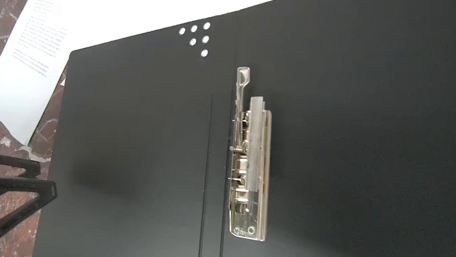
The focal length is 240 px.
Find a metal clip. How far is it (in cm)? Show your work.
Location: (252, 122)
Endpoints: (246, 238), (252, 97)
Size in the image = sqrt((252 - 246)^2 + (238 - 97)^2) = 141 px
True size ≈ 10.6 cm
Distance = focal length * true size / size in the image = 240 * 10.6 / 141 = 18.0 cm
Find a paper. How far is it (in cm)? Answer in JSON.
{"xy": [34, 57], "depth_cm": 40.2}
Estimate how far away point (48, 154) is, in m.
0.330
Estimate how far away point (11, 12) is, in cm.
48.1
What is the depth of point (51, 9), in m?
0.409
